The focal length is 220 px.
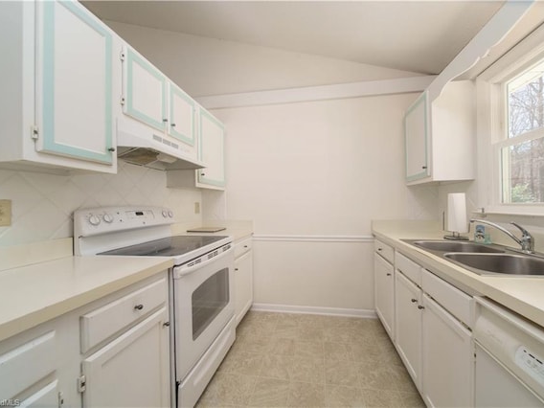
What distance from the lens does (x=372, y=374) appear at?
1.48m

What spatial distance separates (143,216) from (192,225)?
77 centimetres

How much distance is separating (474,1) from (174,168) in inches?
94.0

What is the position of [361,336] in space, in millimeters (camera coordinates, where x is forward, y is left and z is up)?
(1897, -802, -1176)

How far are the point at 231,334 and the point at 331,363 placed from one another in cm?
80

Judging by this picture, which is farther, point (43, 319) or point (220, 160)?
point (220, 160)

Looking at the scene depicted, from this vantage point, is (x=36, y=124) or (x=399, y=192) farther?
(x=399, y=192)

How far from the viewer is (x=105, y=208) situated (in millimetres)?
1463

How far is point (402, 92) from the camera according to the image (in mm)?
2158

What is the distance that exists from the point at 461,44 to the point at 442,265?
1.83m

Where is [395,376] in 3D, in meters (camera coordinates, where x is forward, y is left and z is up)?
(1.44, -0.84, -1.18)

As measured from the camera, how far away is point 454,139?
5.35ft

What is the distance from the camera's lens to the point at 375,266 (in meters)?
2.13

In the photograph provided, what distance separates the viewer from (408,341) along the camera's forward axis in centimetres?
136

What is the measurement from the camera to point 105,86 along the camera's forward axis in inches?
45.7

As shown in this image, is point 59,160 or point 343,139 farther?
point 343,139

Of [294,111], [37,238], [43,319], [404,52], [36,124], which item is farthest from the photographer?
[294,111]

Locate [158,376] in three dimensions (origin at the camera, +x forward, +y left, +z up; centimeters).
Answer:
(107, 53, -81)

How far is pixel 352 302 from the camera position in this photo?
88.6 inches

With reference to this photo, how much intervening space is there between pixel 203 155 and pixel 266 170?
698mm

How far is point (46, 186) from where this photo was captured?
1.20 meters

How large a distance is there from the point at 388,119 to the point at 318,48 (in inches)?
39.4

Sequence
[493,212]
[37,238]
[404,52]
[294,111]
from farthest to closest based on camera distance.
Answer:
[294,111], [404,52], [493,212], [37,238]
